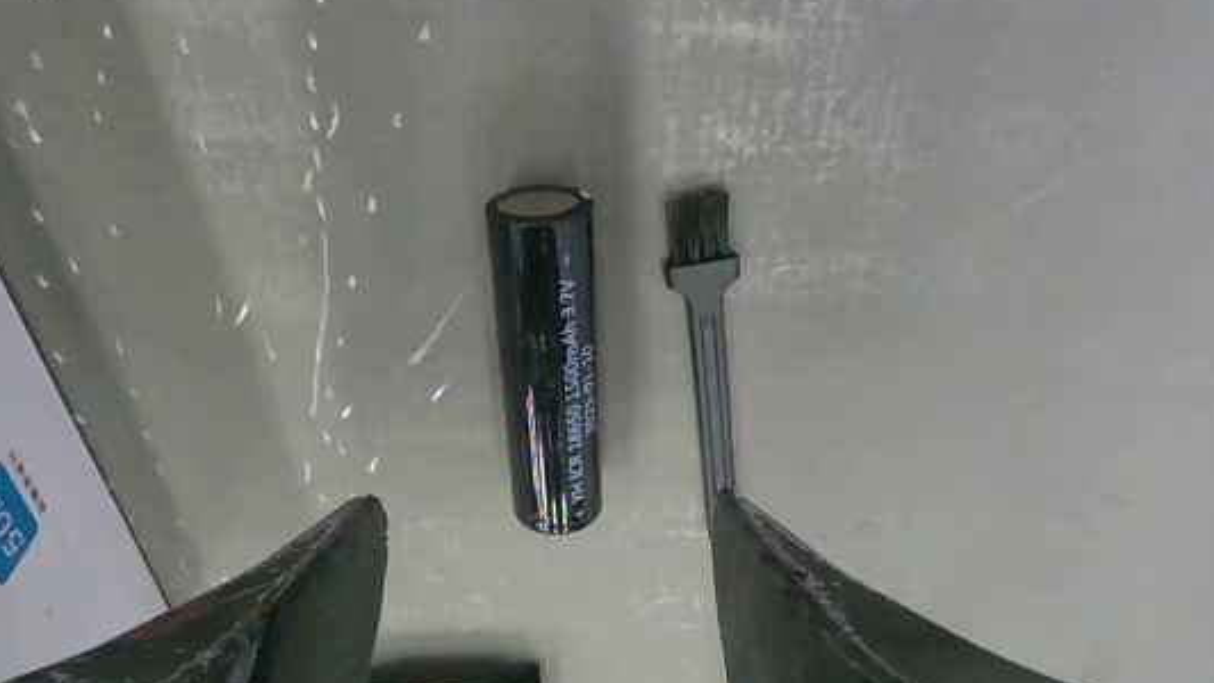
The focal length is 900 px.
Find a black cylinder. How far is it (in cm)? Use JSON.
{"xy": [538, 226], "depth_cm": 14.3}
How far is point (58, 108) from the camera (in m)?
0.146
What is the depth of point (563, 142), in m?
0.154
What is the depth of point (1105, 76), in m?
0.153
